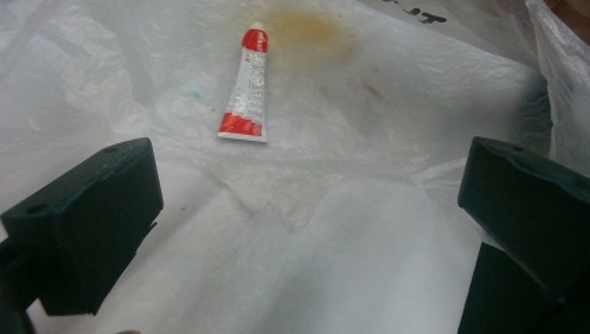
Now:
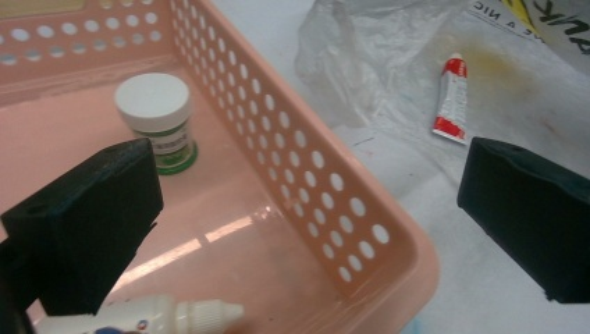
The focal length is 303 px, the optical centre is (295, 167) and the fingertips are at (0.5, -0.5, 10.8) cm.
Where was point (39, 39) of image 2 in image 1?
out of view
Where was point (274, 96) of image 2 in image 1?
out of view
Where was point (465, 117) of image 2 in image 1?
[261, 105]
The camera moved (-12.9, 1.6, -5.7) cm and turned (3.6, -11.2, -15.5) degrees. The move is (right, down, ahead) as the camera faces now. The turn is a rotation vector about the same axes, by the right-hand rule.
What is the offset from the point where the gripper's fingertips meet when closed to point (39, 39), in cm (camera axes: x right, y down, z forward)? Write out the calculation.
Same point in image 1: out of view, so can't triangulate
Depth by eye ~ 22.2 cm
Right of the camera ~ -18.9 cm
Down from the camera ~ -9.5 cm
Offset = (right, down, depth) - fingertips = (-18.9, -9.5, 22.2) - (0.5, -0.5, 10.8) = (-19.4, -9.0, 11.4) cm
Between the fingers? no
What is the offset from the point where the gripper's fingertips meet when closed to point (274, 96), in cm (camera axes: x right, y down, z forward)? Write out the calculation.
Same point in image 1: out of view, so can't triangulate
Depth by eye ~ 16.0 cm
Right of the camera = (x - centre x) * depth / focal length = (274 - 295) * 16.0 / 303 = -1.1 cm
Down from the camera = (y - centre y) * depth / focal length = (96 - 167) * 16.0 / 303 = -3.7 cm
Offset = (right, down, depth) - fingertips = (-1.1, -3.7, 16.0) - (0.5, -0.5, 10.8) = (-1.6, -3.2, 5.2) cm
Between the fingers? no
